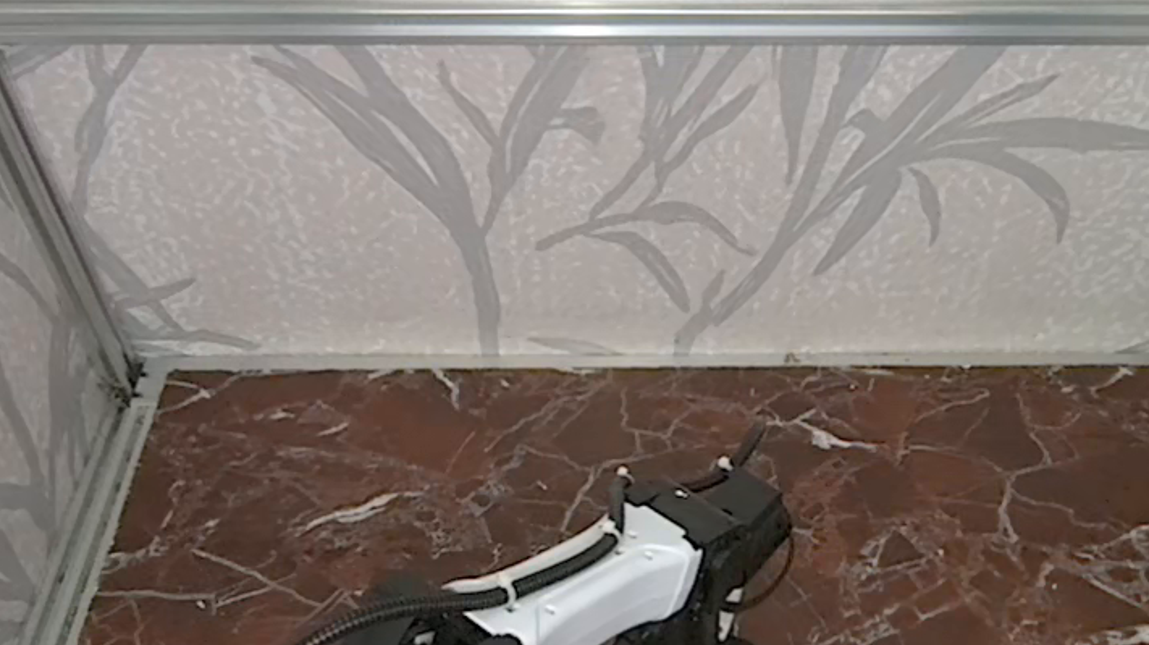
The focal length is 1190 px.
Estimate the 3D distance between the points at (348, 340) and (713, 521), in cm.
65.3
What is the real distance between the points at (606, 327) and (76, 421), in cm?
55.5
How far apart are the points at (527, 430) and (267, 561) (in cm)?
28.1
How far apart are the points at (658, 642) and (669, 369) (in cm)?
46.9
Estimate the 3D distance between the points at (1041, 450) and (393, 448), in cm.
64.4
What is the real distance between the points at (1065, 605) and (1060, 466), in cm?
16.5
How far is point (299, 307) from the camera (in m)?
1.241
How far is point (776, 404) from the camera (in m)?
1.221
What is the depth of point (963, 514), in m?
1.126
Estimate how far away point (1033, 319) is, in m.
1.265
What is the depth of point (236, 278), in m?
1.210
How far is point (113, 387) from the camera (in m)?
1.269
